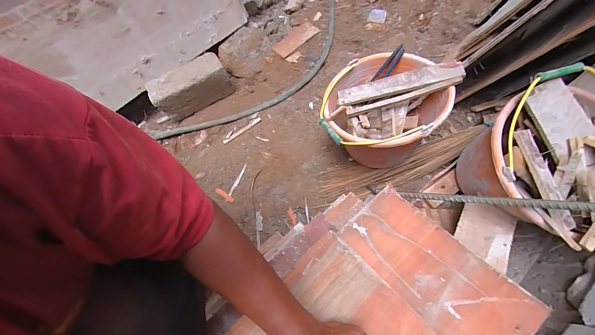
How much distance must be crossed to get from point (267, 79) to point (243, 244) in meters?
0.884

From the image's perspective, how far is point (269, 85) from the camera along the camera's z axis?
105.8 centimetres

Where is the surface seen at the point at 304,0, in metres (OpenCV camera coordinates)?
(0.033, -0.819, 1.230)

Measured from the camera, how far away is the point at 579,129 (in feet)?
1.552

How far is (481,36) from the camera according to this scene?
0.649 meters

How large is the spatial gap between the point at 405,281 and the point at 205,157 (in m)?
0.739

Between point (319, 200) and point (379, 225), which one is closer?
point (379, 225)

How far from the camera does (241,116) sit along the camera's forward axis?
975 mm

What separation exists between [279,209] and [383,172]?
1.110 feet

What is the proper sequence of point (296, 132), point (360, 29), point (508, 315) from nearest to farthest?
point (508, 315)
point (296, 132)
point (360, 29)

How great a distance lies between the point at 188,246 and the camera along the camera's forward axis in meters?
0.302

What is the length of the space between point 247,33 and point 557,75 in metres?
1.058

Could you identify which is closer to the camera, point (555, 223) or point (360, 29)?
point (555, 223)

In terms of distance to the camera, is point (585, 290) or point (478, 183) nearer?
point (585, 290)

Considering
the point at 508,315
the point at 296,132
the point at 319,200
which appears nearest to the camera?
the point at 508,315

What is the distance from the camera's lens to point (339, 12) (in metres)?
1.163

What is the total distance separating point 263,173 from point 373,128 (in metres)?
0.368

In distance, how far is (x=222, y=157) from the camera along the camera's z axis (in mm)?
895

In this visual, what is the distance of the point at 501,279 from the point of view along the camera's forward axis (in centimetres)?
40.7

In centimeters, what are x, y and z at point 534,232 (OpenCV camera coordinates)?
(63.5, 17.5, 67.1)

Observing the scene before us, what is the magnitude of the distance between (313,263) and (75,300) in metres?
0.304

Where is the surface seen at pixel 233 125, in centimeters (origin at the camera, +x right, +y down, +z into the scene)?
(-24.7, -16.3, 97.2)

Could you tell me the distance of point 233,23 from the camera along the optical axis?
1056 millimetres
